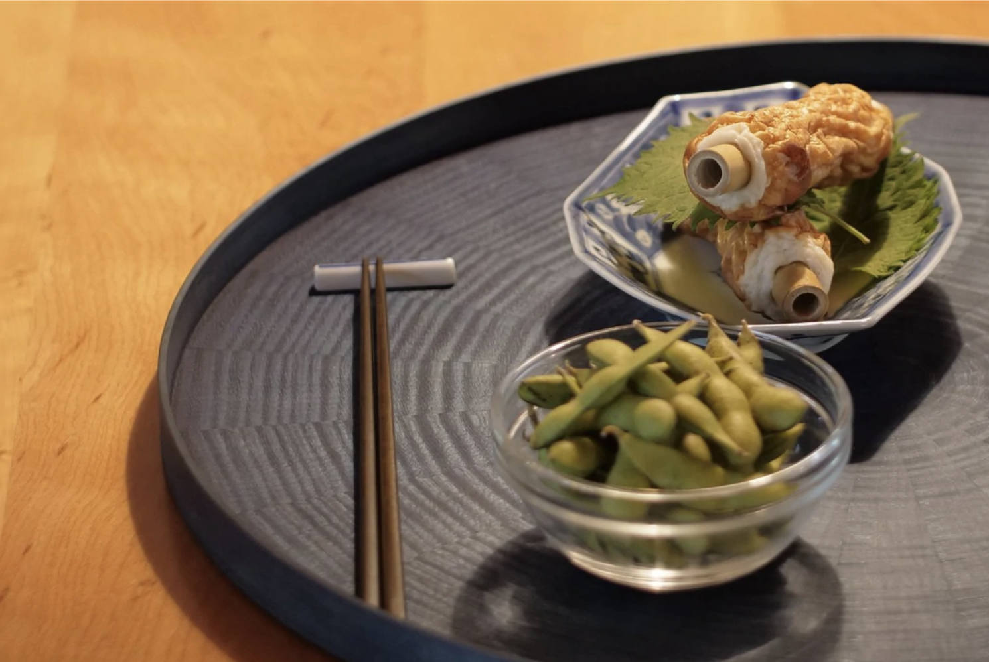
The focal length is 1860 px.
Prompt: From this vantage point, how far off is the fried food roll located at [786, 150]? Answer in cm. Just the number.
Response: 67.9

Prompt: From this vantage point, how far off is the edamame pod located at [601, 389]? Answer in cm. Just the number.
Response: 53.9

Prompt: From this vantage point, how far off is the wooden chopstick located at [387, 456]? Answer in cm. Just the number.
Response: 60.9

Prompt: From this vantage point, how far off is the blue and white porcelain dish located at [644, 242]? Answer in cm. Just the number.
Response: 74.0

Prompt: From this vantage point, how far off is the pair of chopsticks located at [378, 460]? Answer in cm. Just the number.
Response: 61.3

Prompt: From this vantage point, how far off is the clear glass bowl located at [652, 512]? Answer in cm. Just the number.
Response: 52.3

